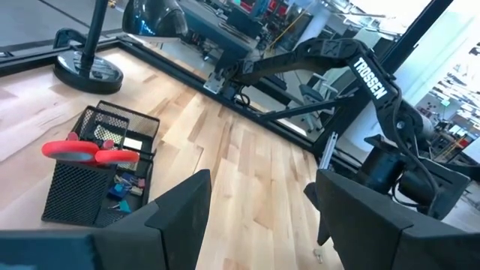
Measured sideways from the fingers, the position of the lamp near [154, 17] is 17 centimetres left.
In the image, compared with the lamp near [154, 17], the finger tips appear lower.
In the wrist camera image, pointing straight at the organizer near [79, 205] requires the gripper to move down.
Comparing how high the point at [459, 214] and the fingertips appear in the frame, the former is lower.
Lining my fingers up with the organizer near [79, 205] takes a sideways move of 19 centimetres left.
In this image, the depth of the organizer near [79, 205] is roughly 27 centimetres.
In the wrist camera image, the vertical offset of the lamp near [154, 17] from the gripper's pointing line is 11 centimetres up.
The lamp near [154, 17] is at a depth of 43 centimetres.
